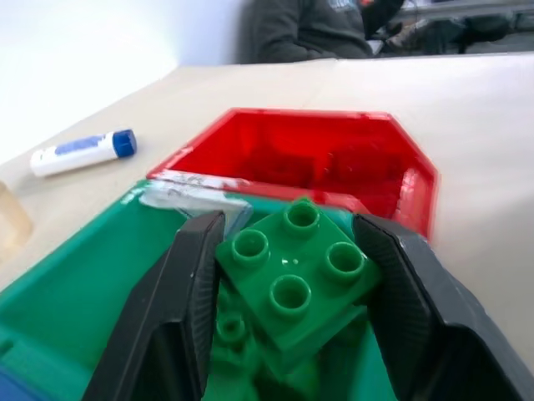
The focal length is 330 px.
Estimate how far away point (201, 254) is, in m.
0.074
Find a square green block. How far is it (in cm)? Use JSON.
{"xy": [297, 271], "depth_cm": 8.1}
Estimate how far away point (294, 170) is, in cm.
29.6
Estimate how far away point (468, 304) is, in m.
0.060
